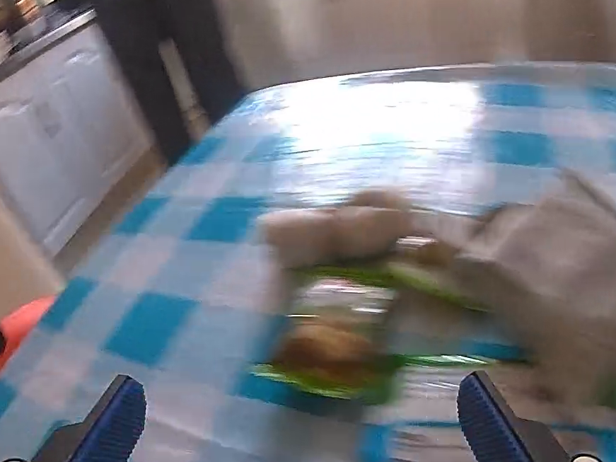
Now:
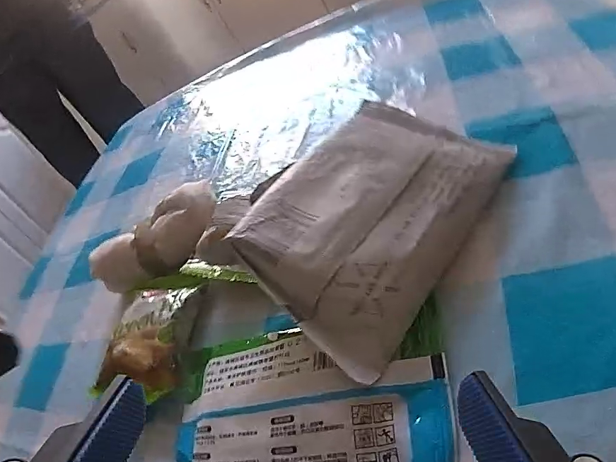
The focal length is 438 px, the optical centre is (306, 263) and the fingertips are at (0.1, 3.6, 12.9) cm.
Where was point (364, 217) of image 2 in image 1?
[585, 279]
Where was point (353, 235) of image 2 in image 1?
[579, 292]
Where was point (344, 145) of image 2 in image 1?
[566, 207]
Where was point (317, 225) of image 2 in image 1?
[556, 274]
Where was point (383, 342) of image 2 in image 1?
[589, 388]
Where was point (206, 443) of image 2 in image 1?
[411, 450]
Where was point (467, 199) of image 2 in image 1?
out of view
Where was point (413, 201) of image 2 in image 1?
out of view
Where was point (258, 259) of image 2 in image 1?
[501, 288]
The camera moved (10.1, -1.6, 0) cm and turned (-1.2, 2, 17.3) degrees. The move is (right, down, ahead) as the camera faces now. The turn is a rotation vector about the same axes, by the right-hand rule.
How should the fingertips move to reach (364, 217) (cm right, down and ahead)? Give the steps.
Match in image 1: (585, 279)
Lens distortion: too large to triangulate
Depth by eye ≈ 18.4 cm
Right of the camera = (x - centre x) · depth / focal length = (364 - 306) · 18.4 / 438 = 2.4 cm
Down from the camera = (y - centre y) · depth / focal length = (217 - 263) · 18.4 / 438 = -1.9 cm
Offset = (right, down, depth) - fingertips = (2.4, -1.9, 18.4) - (0.1, 3.6, 12.9) = (2.3, -5.5, 5.5) cm
Between the fingers? no
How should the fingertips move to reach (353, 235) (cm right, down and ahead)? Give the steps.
Match in image 1: (579, 292)
Lens distortion: too large to triangulate
Depth by eye ≈ 17.9 cm
Right of the camera = (x - centre x) · depth / focal length = (353 - 306) · 17.9 / 438 = 1.9 cm
Down from the camera = (y - centre y) · depth / focal length = (235 - 263) · 17.9 / 438 = -1.1 cm
Offset = (right, down, depth) - fingertips = (1.9, -1.1, 17.9) - (0.1, 3.6, 12.9) = (1.8, -4.7, 5.0) cm
Between the fingers? no
